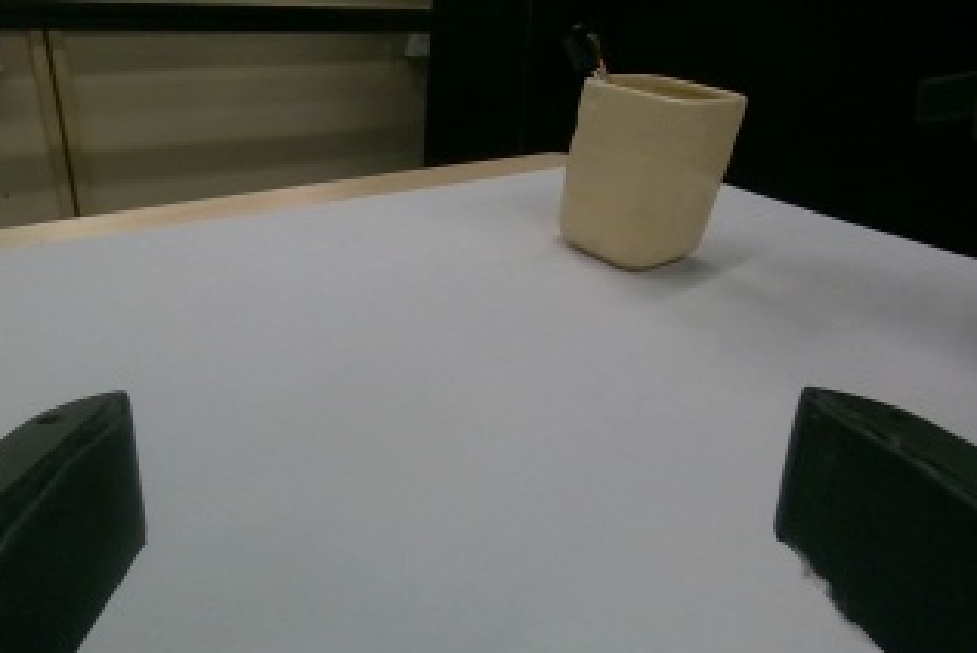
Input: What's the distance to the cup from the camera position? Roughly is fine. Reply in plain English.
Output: Relative to the camera, the cup sits at a depth of 0.40 meters.
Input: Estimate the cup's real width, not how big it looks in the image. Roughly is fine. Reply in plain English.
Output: The width of the cup is 0.10 meters.
